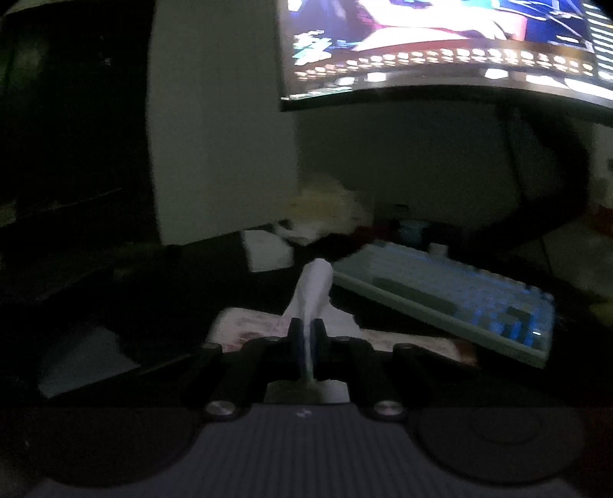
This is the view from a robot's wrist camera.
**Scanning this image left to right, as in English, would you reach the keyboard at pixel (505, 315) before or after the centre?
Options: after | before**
after

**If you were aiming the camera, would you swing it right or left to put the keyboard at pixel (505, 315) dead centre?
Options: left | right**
right

